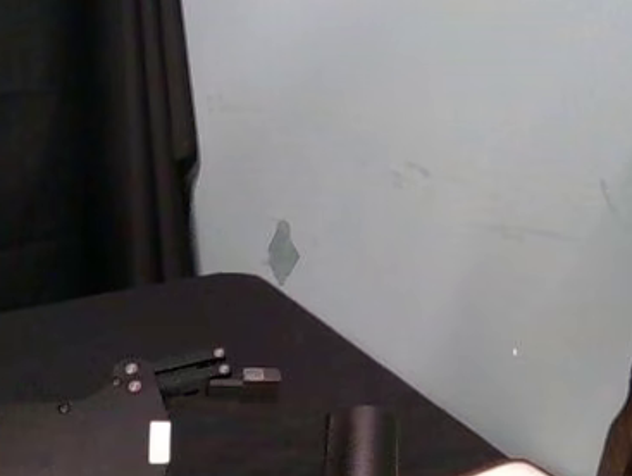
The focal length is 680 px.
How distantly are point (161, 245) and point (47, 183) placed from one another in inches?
6.39

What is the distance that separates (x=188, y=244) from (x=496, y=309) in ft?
1.864

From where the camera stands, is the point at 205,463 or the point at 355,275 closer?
the point at 205,463

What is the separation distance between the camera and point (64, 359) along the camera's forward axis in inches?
24.03

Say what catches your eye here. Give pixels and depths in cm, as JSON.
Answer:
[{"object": "marker", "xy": [362, 475], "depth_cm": 15.8}]

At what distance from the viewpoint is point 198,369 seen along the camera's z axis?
0.311 metres

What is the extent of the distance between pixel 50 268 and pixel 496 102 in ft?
2.126

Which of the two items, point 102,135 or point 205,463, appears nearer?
point 205,463

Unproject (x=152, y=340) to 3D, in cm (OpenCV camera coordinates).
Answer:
(-15.5, 9.8, 64.2)

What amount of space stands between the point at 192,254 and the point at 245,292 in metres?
0.233

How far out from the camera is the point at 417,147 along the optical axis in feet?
1.737

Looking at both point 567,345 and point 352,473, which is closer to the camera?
point 352,473

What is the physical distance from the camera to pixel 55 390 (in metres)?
0.558

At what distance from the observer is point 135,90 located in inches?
33.46

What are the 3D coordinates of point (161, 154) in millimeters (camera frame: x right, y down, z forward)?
(-199, -106, 892)

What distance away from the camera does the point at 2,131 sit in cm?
81.3

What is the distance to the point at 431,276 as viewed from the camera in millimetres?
537

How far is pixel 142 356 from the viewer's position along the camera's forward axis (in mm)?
616
